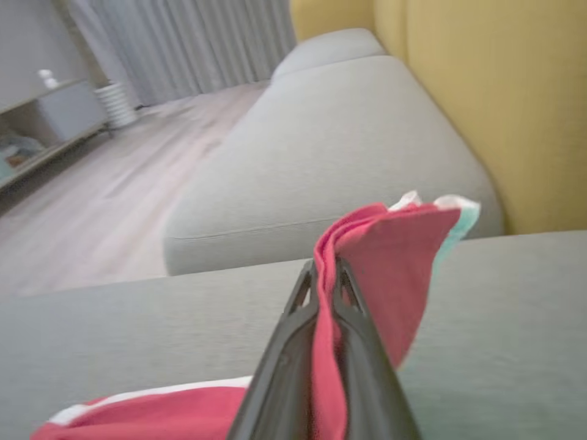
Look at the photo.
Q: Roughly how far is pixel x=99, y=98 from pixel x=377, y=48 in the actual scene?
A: 2559 mm
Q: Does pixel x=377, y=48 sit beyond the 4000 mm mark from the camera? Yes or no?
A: no
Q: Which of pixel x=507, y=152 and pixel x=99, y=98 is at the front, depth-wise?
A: pixel x=507, y=152
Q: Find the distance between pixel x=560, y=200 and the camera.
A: 346 mm
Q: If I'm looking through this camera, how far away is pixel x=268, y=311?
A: 271 mm
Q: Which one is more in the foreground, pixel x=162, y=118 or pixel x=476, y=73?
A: pixel x=476, y=73
